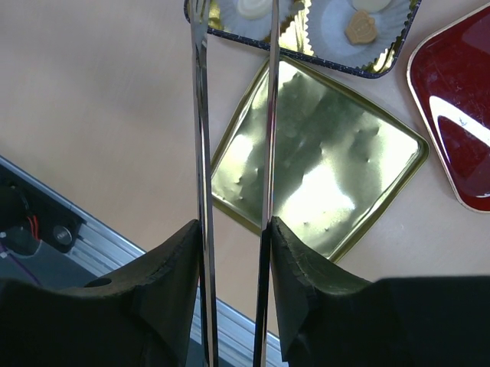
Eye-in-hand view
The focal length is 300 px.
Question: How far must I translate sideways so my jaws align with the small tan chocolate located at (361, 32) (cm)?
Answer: Right: 10.0 cm.

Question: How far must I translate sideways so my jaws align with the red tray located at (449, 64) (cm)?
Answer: Right: 17.7 cm.

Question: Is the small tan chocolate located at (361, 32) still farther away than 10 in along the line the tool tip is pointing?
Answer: Nope.

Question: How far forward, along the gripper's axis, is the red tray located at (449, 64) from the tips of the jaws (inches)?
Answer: Around 6.2 in.

